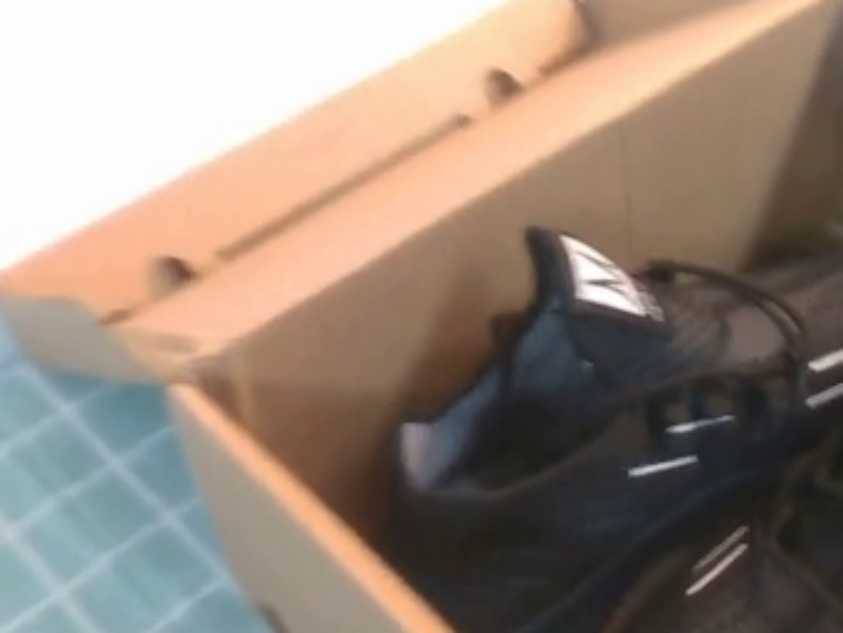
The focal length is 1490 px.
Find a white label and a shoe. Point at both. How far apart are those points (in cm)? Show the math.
White label: pixel (601, 285), depth: about 49.5 cm
Shoe: pixel (646, 396), depth: about 49.4 cm
Difference across the image: about 4.0 cm
Depth difference = 49.5 - 49.4 = 0.1 cm
Straight-line distance = sqrt(difference across the image^2 + depth difference^2) = sqrt(4.0^2 + 0.1^2) = 4.0 cm
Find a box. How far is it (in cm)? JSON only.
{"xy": [700, 97], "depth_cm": 56.9}
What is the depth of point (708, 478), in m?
0.51
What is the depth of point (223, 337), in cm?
46.9
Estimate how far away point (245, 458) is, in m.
0.43
